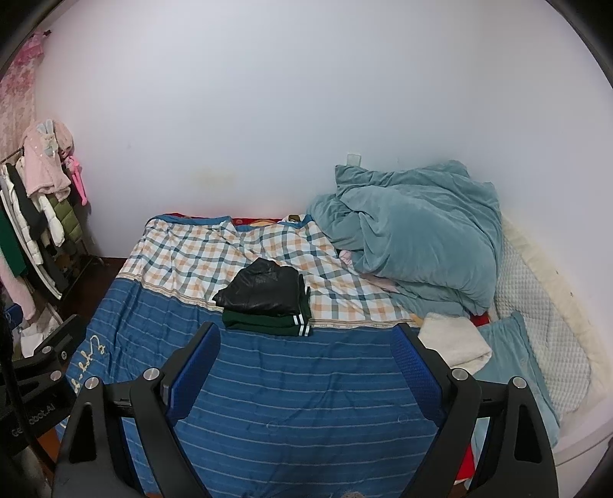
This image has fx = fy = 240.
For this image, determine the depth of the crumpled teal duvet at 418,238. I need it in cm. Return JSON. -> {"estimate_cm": 67.8}
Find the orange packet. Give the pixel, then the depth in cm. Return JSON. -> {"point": null, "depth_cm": null}
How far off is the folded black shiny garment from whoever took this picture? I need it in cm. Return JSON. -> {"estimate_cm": 71.4}
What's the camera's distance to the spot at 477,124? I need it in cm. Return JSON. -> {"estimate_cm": 83.2}
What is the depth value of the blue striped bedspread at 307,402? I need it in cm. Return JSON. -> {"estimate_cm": 52.1}
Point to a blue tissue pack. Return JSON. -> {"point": null}
